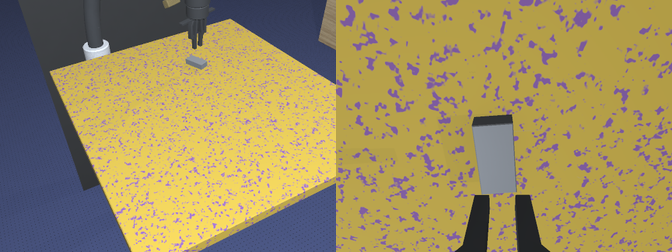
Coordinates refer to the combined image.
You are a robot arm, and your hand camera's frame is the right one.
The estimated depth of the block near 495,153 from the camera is 169 mm.
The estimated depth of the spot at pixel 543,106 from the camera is 174 mm.
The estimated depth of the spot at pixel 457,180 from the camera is 201 mm.
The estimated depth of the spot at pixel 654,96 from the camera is 171 mm.
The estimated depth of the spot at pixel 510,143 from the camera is 166 mm.
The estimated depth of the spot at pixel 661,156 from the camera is 194 mm.
